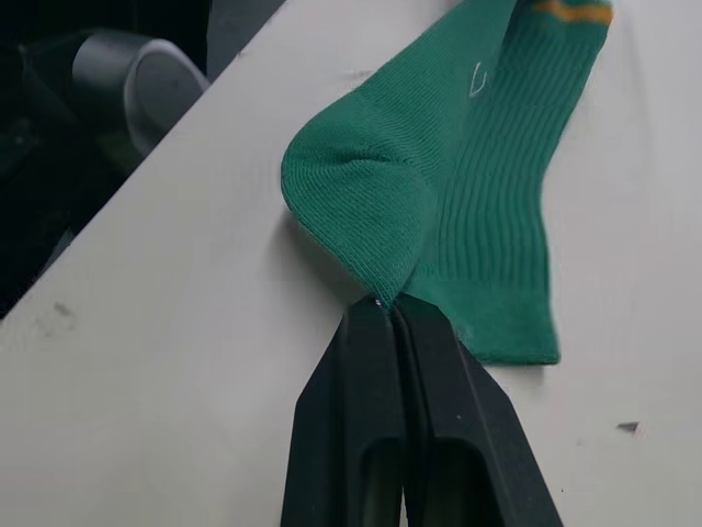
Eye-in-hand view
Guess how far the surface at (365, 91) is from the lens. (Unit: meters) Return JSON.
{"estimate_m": 0.123}

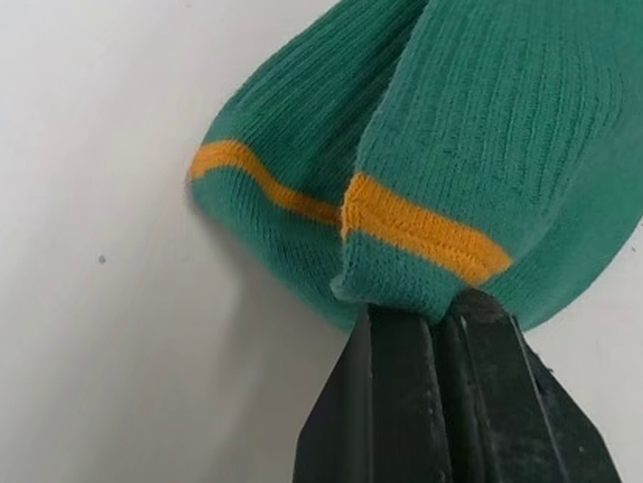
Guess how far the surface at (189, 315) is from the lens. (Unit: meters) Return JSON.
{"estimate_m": 0.127}

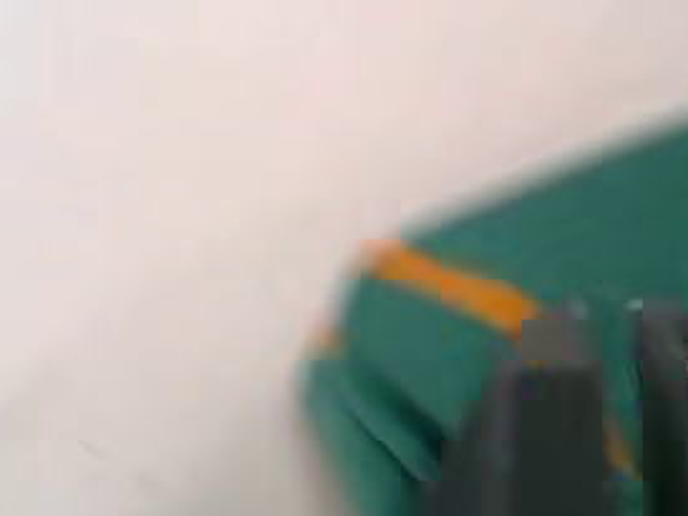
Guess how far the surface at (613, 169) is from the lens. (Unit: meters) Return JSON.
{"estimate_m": 0.154}

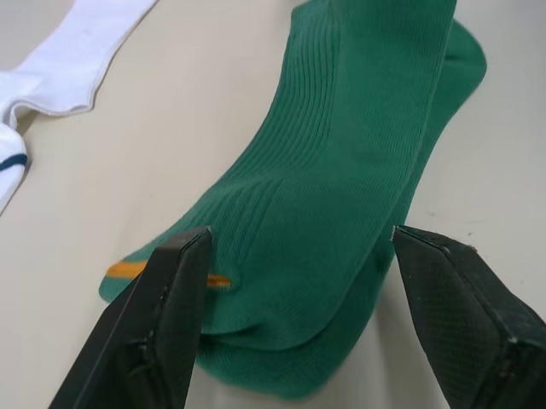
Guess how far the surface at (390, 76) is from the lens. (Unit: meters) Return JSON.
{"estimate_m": 0.136}

